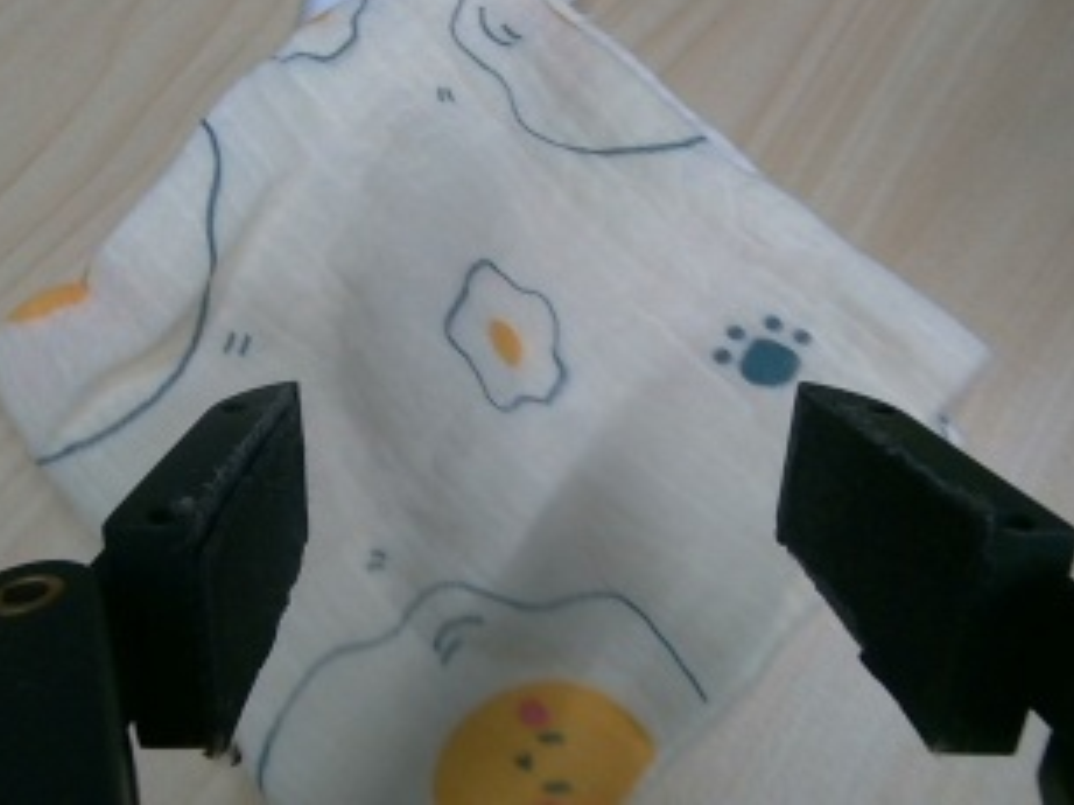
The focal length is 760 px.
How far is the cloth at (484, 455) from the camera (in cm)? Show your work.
Actual size: about 16.0 cm
Edges: (155, 185), (753, 676)
Apparent size = sqrt((753 - 155)^2 + (676 - 185)^2) = 774 px
Depth = focal length * actual size / apparent size = 760 * 16.0 / 774 = 15.7 cm
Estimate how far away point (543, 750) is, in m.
0.13
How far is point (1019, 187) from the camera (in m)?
0.17
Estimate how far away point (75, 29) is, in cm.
18.9
